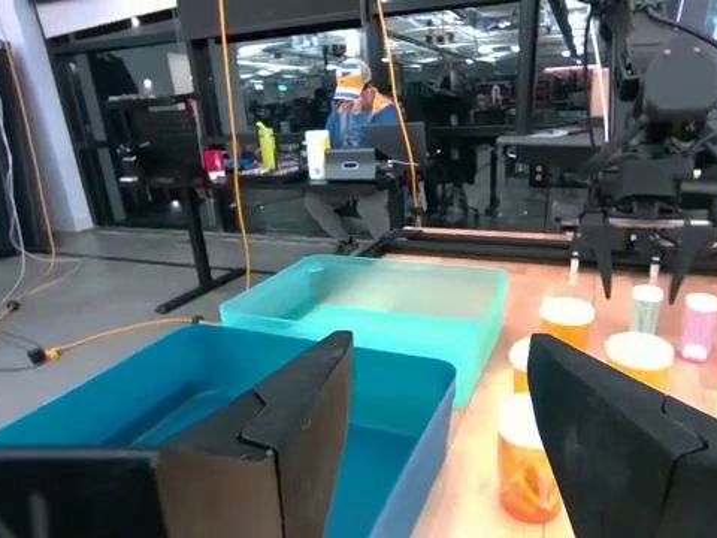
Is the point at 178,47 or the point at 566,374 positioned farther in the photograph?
the point at 178,47

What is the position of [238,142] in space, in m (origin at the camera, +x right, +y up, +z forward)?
(-0.613, 0.651, 2.561)

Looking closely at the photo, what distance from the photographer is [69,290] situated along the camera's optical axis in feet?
11.324

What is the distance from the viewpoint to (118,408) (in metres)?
0.395

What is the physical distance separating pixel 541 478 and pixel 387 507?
103mm

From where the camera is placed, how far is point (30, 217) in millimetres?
4384

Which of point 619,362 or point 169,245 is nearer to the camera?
point 619,362

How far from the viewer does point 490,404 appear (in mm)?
414

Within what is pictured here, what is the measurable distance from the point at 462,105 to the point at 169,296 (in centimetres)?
233.4

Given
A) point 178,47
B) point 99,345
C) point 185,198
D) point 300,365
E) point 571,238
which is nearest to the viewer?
point 300,365

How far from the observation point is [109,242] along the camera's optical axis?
4.621m

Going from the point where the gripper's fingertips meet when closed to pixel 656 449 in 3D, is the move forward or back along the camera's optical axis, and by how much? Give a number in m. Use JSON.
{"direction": "back", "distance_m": 0.051}

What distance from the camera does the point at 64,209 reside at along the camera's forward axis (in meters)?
4.730

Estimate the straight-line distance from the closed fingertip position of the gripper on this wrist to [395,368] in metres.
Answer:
0.271

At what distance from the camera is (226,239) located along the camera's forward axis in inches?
162.00

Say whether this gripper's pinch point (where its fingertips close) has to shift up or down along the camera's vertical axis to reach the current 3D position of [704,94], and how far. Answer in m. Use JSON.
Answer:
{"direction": "up", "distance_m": 0.173}

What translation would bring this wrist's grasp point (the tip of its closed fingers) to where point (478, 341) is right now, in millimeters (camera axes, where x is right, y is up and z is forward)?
(85, -43, 303)

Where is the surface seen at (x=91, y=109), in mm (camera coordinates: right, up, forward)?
(-2366, 1419, 4519)

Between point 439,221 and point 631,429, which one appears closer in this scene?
point 631,429

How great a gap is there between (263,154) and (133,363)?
228.7 centimetres

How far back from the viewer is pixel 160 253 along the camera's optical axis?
4.163 m

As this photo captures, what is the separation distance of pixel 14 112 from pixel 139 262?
66.61 inches

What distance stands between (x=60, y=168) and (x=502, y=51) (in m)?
4.002

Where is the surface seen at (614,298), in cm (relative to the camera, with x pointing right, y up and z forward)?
(32.9, -3.7, 59.2)

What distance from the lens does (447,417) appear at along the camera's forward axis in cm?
32.8

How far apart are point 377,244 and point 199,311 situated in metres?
2.282

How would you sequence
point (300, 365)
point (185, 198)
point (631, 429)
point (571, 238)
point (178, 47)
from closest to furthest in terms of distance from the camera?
point (631, 429) → point (300, 365) → point (571, 238) → point (185, 198) → point (178, 47)
